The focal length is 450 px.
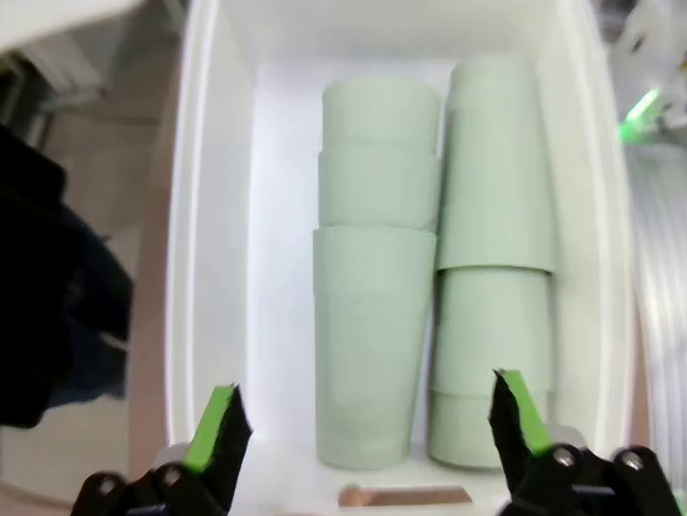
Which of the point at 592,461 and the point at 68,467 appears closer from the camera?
the point at 592,461

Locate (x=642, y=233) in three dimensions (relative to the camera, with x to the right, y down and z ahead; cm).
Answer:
(49.1, -3.9, 63.4)

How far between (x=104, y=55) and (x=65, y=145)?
0.457m

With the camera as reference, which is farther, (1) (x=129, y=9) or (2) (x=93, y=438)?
(2) (x=93, y=438)

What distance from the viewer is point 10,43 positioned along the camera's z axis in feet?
2.367

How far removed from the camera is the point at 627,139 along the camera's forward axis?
68.2 cm

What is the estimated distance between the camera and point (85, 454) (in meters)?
1.276

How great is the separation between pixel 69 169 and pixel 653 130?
202.7 cm

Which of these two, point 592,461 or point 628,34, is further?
point 628,34

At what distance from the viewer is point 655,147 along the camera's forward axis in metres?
0.677

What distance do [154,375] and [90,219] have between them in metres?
1.391

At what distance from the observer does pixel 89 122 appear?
176.9cm

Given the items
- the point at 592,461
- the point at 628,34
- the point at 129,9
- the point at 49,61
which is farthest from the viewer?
the point at 49,61

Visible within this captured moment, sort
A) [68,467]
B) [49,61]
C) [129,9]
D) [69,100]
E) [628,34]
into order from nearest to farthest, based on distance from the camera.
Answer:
1. [628,34]
2. [129,9]
3. [68,467]
4. [49,61]
5. [69,100]

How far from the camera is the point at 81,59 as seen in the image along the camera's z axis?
161.4cm

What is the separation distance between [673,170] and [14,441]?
2122mm

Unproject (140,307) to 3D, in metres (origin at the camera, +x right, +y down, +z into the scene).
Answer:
(-0.238, 0.058, 0.497)

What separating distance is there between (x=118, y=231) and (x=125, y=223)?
41 millimetres

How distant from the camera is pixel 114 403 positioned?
133.7 cm

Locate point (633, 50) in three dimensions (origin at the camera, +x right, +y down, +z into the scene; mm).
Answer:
(477, -337, 581)

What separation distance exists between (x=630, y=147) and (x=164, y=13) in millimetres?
2199

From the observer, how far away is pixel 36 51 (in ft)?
4.908

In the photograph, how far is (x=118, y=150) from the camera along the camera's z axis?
1691 millimetres
